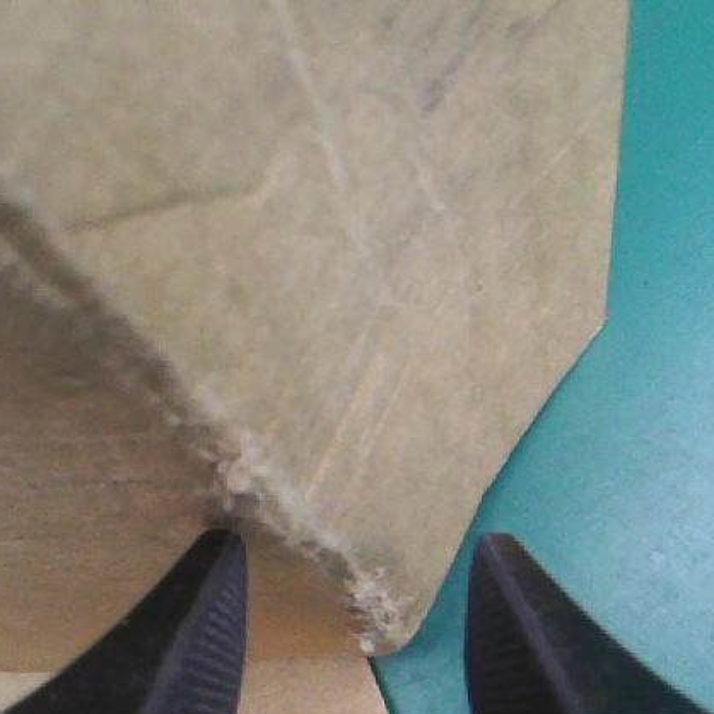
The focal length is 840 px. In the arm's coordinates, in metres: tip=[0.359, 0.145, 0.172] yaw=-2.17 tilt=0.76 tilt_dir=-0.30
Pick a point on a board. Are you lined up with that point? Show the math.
Board: at (315, 255)
Going straight down, the gripper lands at: (453, 633)
Offset right in the image ~ 0.003 m
Offset up in the image ~ 0.038 m
Image right, in the arm's axes = (cos(yaw), sin(yaw)) = (cos(-2.17), sin(-2.17)) = (-0.564, -0.826)
Image up, in the arm's axes = (-sin(yaw), cos(yaw)) = (0.826, -0.564)
Move = offset right * image right + offset up * image up = 0.003 * (-0.564, -0.826) + 0.038 * (0.826, -0.564) = (0.030, -0.024) m
Target = tip + move = (0.359, 0.145) + (0.030, -0.024) = (0.389, 0.121) m
Length of the move = sqrt(0.030**2 + (-0.024)**2) = 0.038 m
Lined up (within 0.02 m)? 0.038 >= 0.02, so no
